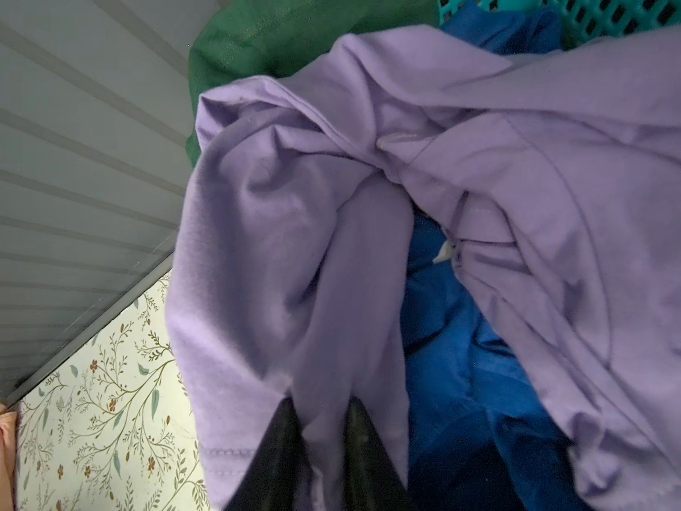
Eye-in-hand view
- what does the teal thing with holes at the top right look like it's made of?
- It looks like plastic.
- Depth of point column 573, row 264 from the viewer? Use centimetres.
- approximately 11.4 cm
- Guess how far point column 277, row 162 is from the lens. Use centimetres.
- approximately 13.0 cm
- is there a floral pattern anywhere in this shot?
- Yes, at the lower left.
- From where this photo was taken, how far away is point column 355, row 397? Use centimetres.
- approximately 9.0 cm
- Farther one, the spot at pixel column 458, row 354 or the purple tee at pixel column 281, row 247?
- the spot at pixel column 458, row 354
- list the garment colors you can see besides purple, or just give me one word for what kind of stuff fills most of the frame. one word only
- Clothes
